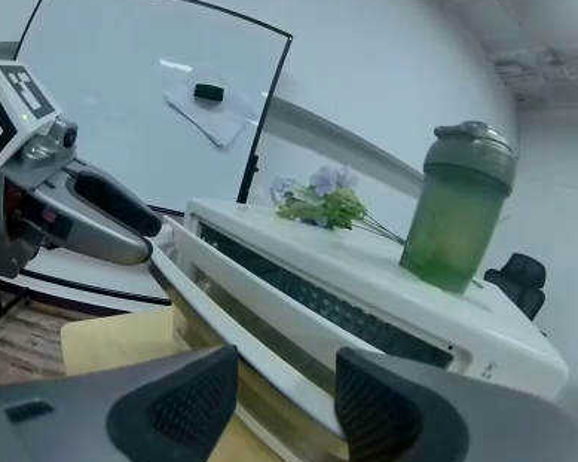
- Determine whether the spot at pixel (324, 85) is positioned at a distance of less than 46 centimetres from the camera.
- no
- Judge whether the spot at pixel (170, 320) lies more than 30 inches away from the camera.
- no
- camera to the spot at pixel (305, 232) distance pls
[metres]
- around 0.256 metres
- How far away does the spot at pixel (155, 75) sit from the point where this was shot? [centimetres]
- around 69.6 centimetres
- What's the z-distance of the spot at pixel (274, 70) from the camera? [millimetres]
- around 843 millimetres
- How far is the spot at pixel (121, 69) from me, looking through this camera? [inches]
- around 25.2 inches
